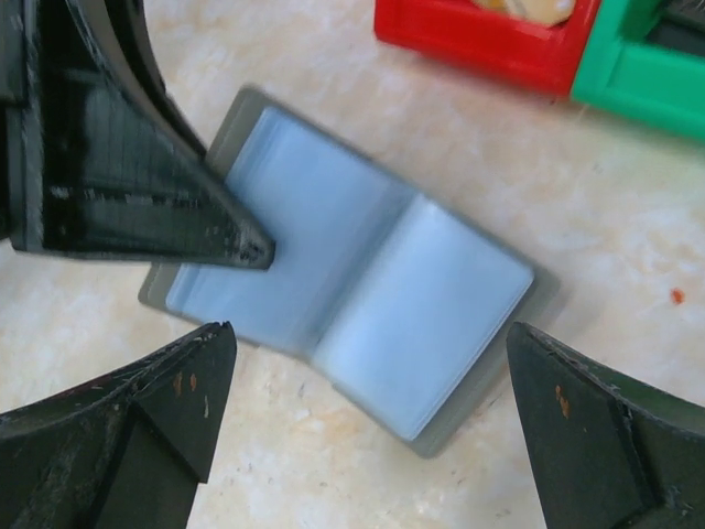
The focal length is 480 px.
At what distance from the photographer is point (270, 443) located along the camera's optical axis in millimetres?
251

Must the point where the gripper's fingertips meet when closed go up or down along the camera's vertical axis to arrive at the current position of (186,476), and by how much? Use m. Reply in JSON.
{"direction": "down", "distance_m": 0.028}

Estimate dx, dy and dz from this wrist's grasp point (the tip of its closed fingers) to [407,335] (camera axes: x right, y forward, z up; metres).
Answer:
(0.019, 0.061, -0.010)

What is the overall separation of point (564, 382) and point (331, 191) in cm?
12.1

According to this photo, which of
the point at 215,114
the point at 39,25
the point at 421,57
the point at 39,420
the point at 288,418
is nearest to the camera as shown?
the point at 39,420

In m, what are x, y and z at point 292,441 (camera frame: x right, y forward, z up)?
(-0.031, 0.247, -0.091)

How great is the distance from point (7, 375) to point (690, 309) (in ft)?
1.33

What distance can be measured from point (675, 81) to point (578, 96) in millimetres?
40

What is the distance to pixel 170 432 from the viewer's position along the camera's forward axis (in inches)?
4.07

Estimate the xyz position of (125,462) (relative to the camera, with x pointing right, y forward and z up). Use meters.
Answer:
(-0.040, 0.086, -0.035)

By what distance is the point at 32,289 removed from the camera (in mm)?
349

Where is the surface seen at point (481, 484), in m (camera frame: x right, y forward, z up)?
(0.058, 0.210, -0.099)

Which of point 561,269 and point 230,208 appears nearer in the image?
point 230,208

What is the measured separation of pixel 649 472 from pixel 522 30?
0.720 ft

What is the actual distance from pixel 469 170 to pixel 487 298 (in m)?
0.09

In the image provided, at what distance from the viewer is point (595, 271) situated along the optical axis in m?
0.22

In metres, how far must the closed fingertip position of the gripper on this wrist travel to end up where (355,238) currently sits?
0.06

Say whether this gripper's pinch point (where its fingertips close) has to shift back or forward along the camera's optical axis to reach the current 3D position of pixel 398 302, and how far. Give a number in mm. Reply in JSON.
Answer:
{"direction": "forward", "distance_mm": 61}

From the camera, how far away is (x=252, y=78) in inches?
13.50

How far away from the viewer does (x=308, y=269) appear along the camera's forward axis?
204 mm

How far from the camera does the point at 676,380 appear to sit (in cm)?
19.6

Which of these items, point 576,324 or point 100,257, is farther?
point 576,324

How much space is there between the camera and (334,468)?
23.5cm

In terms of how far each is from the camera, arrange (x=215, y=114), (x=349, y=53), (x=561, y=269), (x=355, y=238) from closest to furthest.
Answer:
(x=355, y=238), (x=561, y=269), (x=349, y=53), (x=215, y=114)

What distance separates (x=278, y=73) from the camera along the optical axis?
0.34 m

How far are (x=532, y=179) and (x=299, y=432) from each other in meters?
0.18

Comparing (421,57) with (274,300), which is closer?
(274,300)
